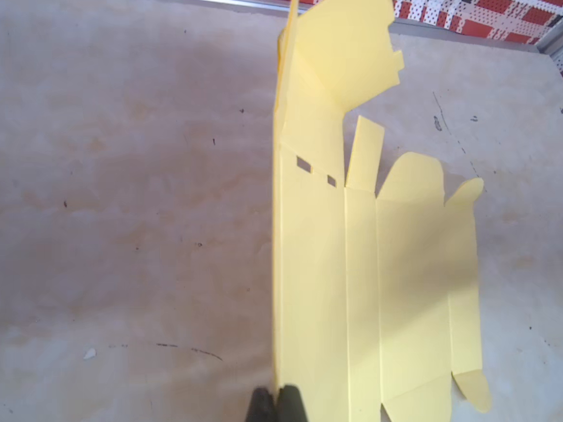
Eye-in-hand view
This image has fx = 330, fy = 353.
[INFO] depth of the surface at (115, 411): 8 in
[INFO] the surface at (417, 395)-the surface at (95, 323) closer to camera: the surface at (95, 323)
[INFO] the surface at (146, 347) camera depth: 9 in
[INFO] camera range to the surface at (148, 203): 10 in
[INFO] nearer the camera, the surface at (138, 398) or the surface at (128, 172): the surface at (138, 398)
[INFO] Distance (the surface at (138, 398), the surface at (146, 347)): 1 in
